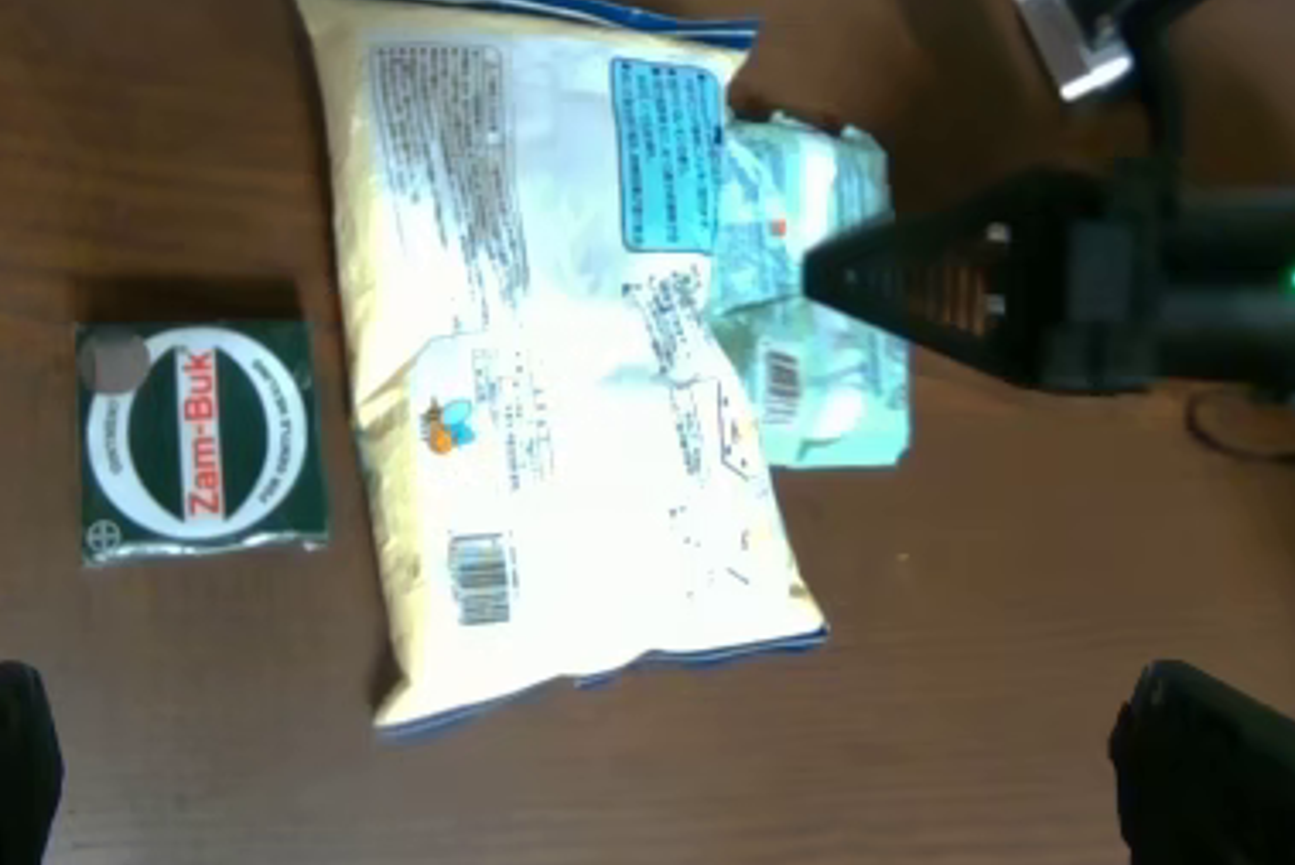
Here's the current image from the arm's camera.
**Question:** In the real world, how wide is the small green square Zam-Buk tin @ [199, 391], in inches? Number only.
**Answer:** 2.3

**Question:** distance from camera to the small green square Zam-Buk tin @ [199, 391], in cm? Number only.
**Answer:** 29.4

